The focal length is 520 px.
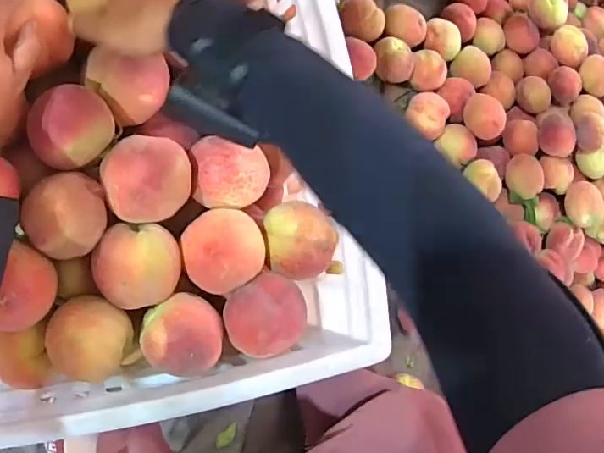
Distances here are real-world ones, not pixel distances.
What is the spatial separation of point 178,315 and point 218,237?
68 mm

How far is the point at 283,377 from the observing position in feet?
1.30

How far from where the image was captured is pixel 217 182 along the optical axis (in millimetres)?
412

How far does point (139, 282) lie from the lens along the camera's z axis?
37.5cm

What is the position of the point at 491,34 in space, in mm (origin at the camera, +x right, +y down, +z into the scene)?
(350, -321, 827)

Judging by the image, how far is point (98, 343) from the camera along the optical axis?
1.182 ft

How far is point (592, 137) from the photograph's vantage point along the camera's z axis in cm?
74.1

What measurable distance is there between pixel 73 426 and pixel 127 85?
260 millimetres

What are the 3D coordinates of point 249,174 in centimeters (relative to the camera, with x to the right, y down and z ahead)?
(-4.2, -4.2, 41.5)

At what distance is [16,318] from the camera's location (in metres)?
0.34

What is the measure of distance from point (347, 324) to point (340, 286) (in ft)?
0.12

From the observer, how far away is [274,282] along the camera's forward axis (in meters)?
0.43

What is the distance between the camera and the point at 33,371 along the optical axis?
14.58 inches

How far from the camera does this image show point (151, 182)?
372 mm

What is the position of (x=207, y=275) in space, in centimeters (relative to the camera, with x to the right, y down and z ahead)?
(-7.4, 3.9, 40.6)
